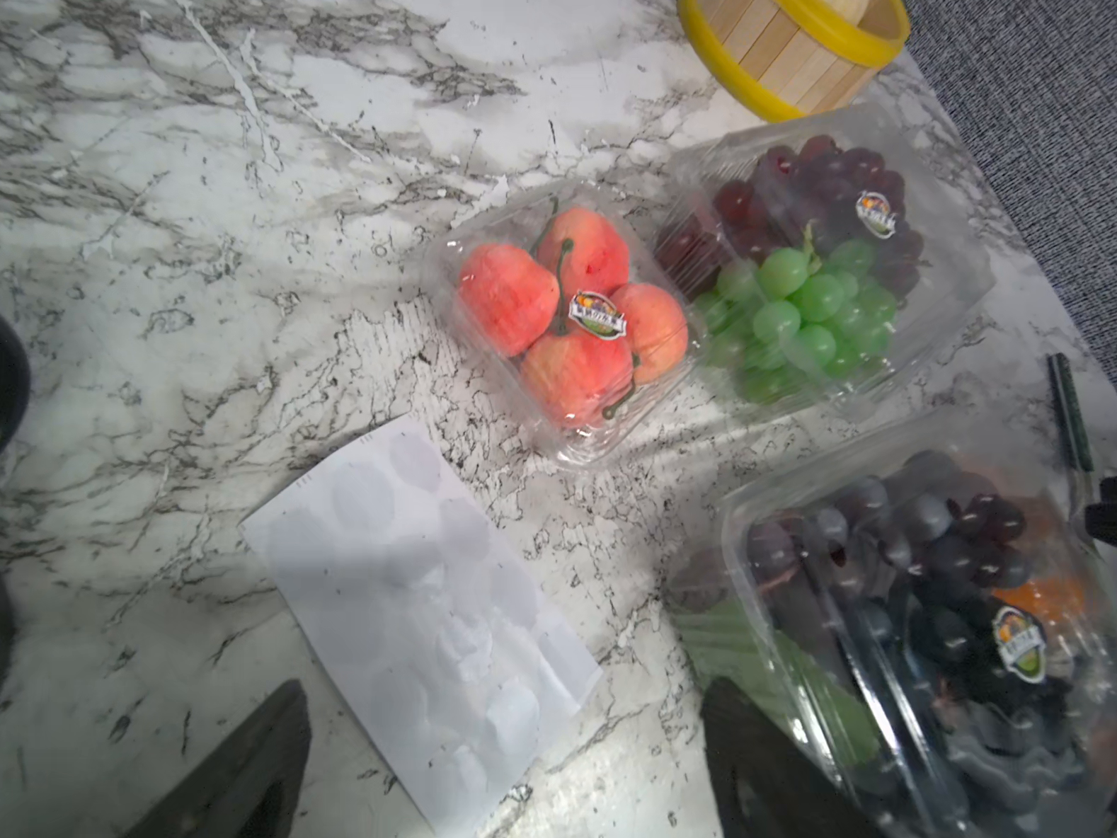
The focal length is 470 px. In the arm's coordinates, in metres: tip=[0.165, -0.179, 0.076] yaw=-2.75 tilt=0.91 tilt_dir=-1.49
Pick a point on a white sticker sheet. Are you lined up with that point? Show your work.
White sticker sheet: pixel (419, 610)
Spot straight below the gripper: (419, 675)
Gap right in the picture: about -0.001 m
Gap up in the picture: about 0.018 m
Picture right, in the arm's axes = (cos(yaw), sin(yaw)) = (cos(-2.75), sin(-2.75)) = (-0.924, -0.382)
Picture up, in the arm's axes = (-sin(yaw), cos(yaw)) = (0.382, -0.924)
Move = gap right * picture right + gap up * picture up = -0.001 * (-0.924, -0.382) + 0.018 * (0.382, -0.924) = (0.008, -0.016) m
New position = tip + move = (0.165, -0.179) + (0.008, -0.016) = (0.173, -0.195) m
Length of the move = sqrt(0.008^2 + (-0.016)^2) = 0.018 m
Lined up (within 0.02 m)? 0.018 < 0.02, so yes
